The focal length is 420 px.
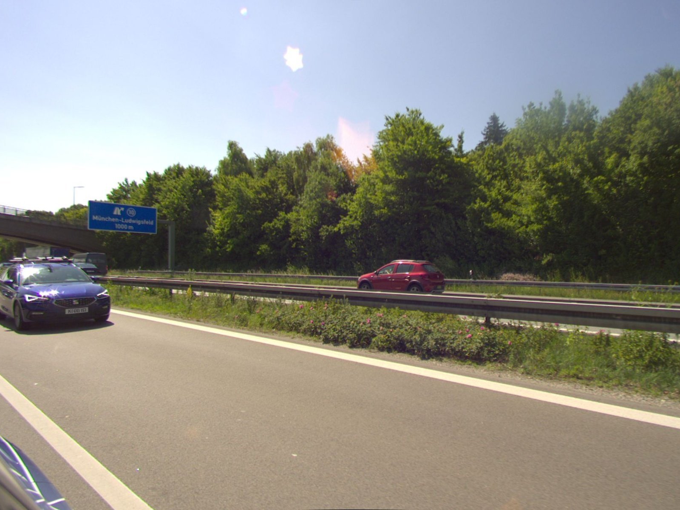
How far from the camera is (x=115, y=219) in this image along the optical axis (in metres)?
52.4

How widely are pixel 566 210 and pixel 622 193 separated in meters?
3.19

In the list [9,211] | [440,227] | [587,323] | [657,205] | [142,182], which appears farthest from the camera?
[142,182]

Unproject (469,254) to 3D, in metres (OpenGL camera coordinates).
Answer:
(9.69, 0.01, -31.17)

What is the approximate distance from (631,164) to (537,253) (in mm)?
7582

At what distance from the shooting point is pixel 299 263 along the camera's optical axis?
44.6 meters

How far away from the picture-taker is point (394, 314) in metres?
8.22

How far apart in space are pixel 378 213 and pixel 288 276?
9982mm

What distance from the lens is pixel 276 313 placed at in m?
10.1

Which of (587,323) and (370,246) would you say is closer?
(587,323)

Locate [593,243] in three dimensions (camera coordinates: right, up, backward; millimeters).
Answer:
(15463, 676, -25245)

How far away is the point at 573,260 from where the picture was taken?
1022 inches

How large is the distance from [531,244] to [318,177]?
2203 centimetres

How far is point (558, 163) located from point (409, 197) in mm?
11053

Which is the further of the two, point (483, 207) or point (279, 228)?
point (279, 228)

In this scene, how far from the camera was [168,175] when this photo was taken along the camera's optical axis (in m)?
66.5

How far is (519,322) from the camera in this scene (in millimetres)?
7533

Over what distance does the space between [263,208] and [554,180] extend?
109 ft

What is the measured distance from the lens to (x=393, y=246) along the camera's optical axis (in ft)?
122

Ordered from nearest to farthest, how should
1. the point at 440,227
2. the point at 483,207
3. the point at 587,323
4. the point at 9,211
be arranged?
the point at 587,323 → the point at 483,207 → the point at 440,227 → the point at 9,211

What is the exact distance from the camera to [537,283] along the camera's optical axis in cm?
2338

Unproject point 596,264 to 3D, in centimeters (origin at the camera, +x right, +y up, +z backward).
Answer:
(1580, -58, -2541)

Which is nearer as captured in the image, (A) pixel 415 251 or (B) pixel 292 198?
(A) pixel 415 251
